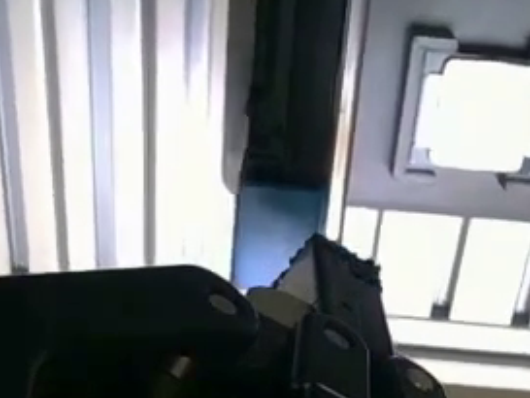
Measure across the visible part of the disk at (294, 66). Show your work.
Real size ≈ 1.9 cm
Endpoints: (252, 64), (340, 70)
Apparent size = √((340 − 252)² + (70 − 64)²) = 88 px
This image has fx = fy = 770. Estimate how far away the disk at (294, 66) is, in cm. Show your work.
Depth = focal length × real size ÷ apparent size = 770 × 1.9 ÷ 88 = 16.6 cm
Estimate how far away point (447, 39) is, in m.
0.297
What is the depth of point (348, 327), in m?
0.126
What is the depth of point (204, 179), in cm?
34.6
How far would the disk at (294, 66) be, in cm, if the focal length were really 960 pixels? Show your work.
Depth = focal length × real size ÷ apparent size = 960 × 1.9 ÷ 88 = 20.7 cm
